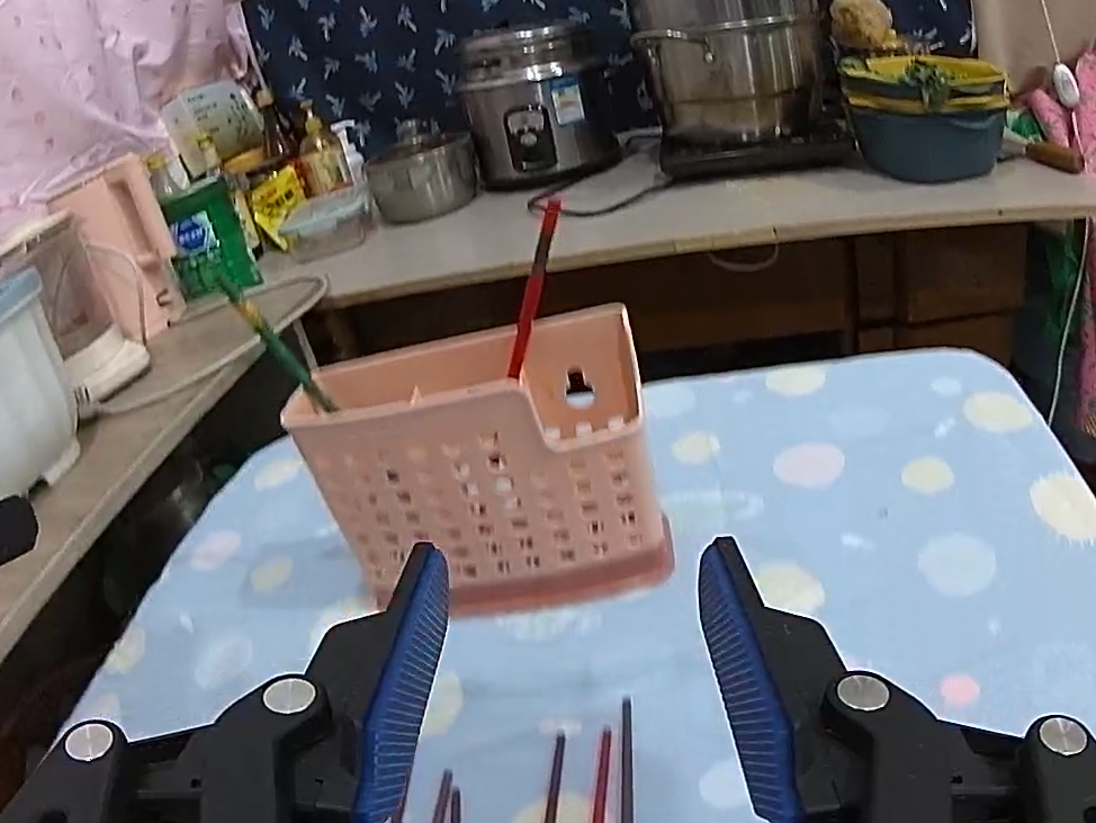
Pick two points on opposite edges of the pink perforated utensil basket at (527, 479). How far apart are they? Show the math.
True size: about 15.9 cm
Edge pixels: (449, 339), (504, 609)
Size in the image = sqrt((504 - 449)^2 + (609 - 339)^2) = 276 px
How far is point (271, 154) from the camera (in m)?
1.208
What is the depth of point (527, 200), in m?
1.057
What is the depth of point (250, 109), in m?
1.304
